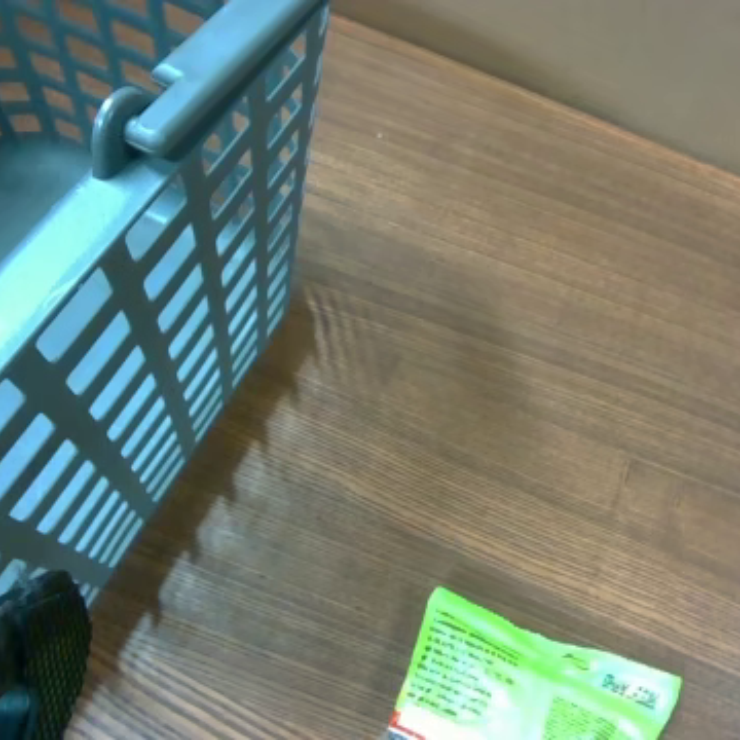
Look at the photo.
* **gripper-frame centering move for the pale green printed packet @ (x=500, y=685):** Right 41 mm, then down 224 mm.
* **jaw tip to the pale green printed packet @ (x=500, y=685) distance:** 282 mm.
